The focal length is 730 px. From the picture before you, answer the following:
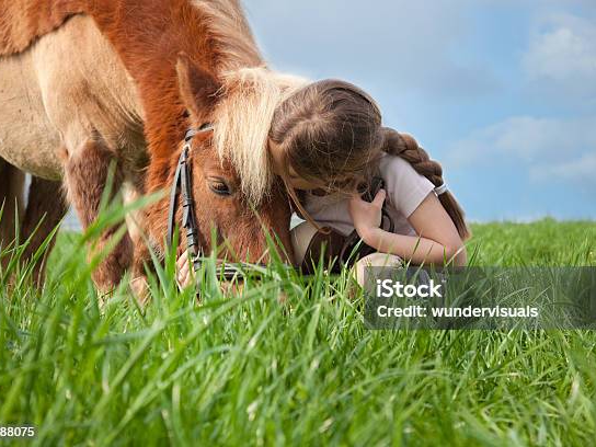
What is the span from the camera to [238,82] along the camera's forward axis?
119 inches

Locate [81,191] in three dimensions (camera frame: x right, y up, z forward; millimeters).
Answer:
(-1092, 163, 3704)

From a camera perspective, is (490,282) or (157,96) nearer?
(490,282)

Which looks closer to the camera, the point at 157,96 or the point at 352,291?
the point at 352,291

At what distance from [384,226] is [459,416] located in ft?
5.28

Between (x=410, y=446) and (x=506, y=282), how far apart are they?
5.62 feet

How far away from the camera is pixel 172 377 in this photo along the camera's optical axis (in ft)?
4.05

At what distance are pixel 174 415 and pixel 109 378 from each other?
0.31 metres

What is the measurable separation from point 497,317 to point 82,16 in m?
2.61

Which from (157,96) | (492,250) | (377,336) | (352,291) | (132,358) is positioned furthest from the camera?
(492,250)

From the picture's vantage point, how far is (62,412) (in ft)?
3.97

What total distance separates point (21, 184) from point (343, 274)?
382 cm

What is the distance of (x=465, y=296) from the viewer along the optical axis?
8.19 feet

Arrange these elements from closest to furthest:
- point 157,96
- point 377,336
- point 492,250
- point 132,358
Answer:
point 132,358
point 377,336
point 157,96
point 492,250

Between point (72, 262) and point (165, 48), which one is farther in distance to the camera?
point (165, 48)

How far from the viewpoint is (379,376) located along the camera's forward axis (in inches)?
55.0

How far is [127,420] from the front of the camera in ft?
3.74

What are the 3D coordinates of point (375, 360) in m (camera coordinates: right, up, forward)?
(0.18, -0.32, 1.70)

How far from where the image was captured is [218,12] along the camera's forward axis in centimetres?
355

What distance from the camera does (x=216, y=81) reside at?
3.12 m

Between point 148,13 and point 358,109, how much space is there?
4.46 feet

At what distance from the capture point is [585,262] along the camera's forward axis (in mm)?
3336

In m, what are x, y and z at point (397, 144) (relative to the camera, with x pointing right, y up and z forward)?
(0.41, 0.33, 3.01)
